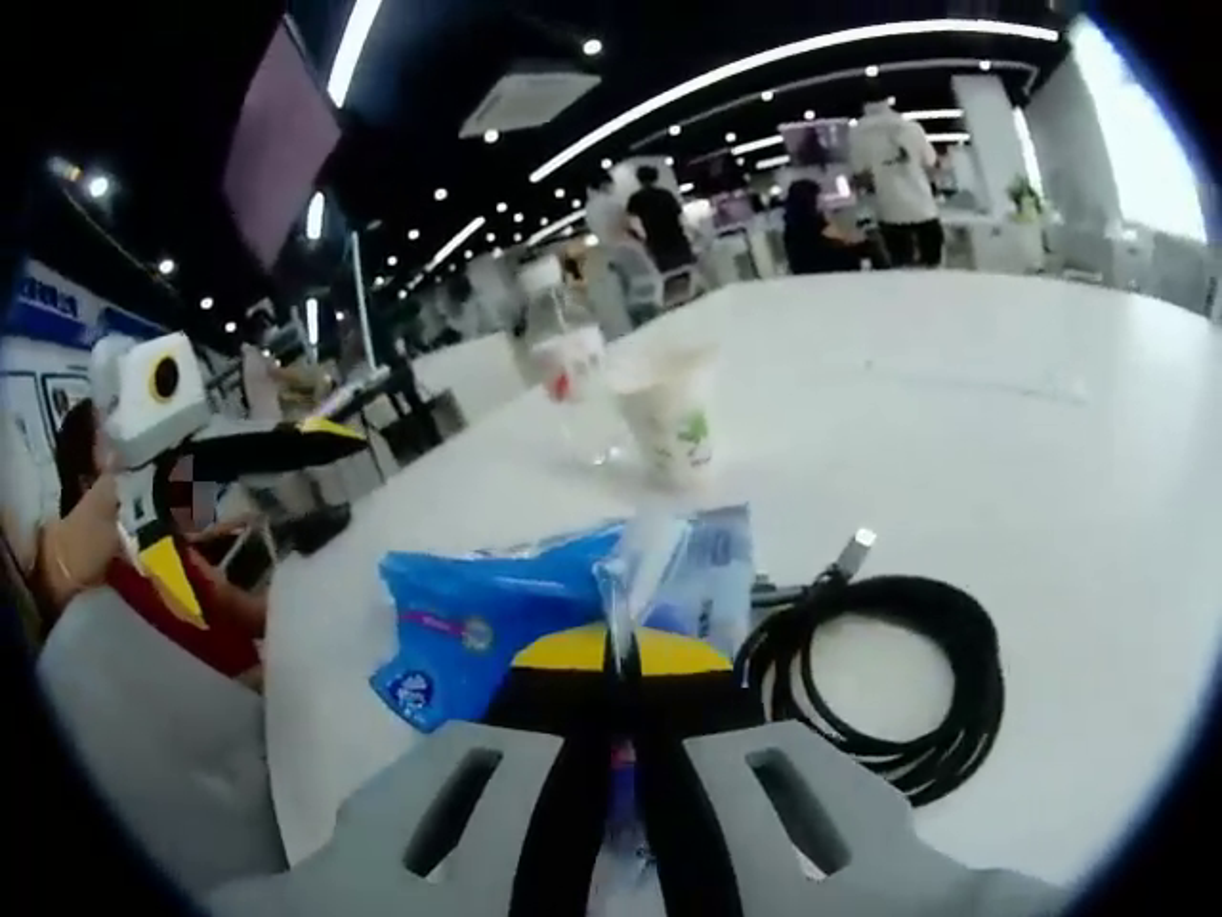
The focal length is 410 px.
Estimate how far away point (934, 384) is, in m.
0.271
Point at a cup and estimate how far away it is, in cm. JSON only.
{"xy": [663, 390], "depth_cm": 24.3}
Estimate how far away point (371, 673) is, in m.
0.200
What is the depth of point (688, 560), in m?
0.196
